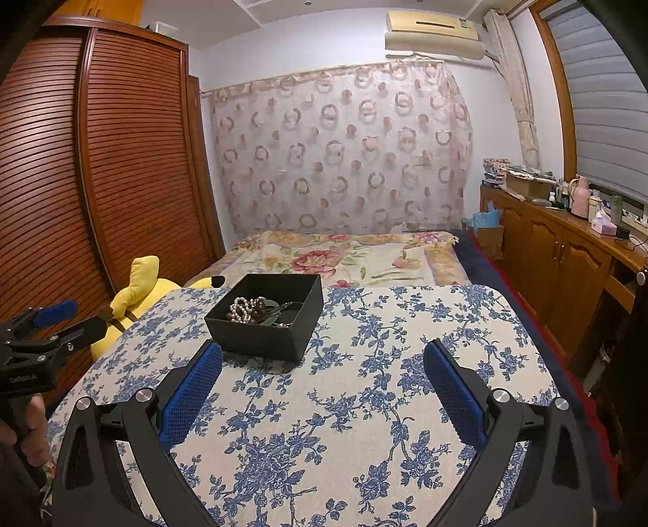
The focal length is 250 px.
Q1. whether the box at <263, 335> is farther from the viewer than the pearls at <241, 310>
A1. no

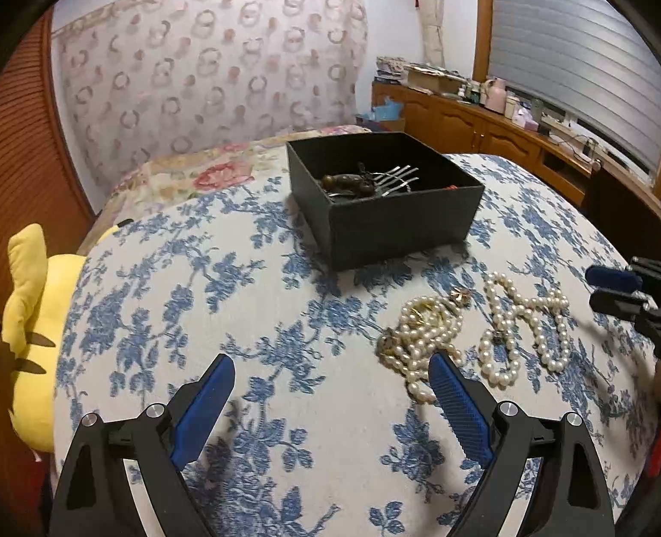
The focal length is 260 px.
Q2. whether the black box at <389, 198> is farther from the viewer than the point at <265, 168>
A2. no

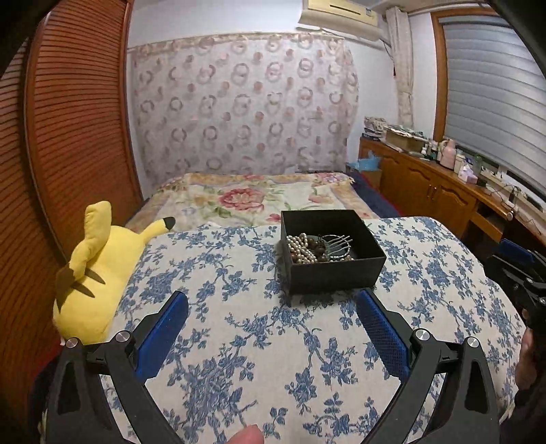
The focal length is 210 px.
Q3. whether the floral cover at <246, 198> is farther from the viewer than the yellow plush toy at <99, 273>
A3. yes

